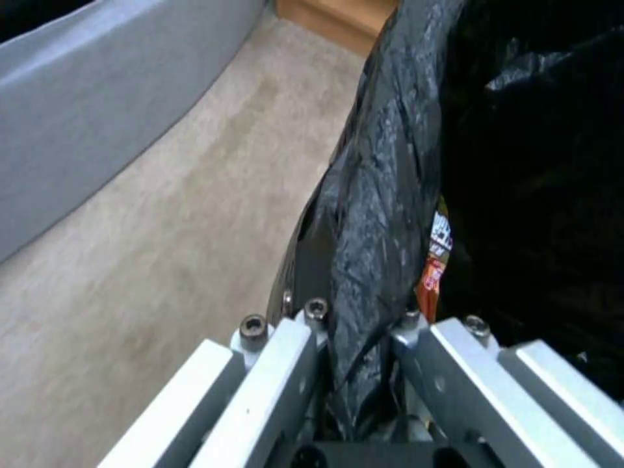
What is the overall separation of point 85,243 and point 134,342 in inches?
5.91

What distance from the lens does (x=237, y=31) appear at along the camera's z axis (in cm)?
70.3

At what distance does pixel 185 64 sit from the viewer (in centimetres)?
56.6

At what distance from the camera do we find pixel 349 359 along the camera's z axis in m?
0.09

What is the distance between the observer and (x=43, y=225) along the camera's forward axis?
454 millimetres

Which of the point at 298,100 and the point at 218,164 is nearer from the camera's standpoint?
the point at 218,164

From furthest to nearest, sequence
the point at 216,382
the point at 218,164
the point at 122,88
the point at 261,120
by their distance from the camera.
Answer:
the point at 261,120
the point at 218,164
the point at 122,88
the point at 216,382

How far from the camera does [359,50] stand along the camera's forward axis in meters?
0.79

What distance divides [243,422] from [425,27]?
11.6 centimetres

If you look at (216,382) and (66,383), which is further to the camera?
(66,383)

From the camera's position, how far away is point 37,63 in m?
0.37

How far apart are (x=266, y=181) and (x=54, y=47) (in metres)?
0.32

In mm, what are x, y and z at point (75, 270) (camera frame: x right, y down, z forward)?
(-337, 42, 445)

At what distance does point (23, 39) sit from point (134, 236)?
0.718ft

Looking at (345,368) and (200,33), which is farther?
(200,33)

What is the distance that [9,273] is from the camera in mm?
429

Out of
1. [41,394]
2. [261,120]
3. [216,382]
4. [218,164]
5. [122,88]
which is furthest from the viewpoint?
[261,120]

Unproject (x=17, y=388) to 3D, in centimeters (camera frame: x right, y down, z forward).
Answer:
(-34.9, 13.9, 37.1)

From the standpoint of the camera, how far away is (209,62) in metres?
0.63

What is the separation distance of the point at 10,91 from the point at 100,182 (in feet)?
0.51

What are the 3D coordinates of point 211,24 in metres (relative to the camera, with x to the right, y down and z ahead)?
(-0.190, -0.294, 0.597)

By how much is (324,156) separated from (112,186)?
0.37 metres

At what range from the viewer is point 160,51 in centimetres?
50.7
